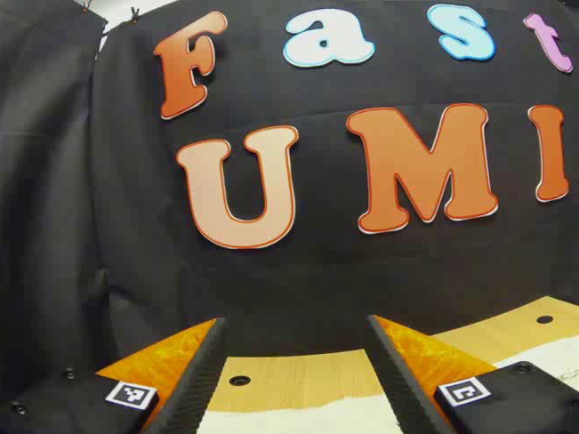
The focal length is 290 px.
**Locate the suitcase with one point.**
No suitcase in view.

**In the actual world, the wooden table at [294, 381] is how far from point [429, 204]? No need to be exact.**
Approx. 60 centimetres.

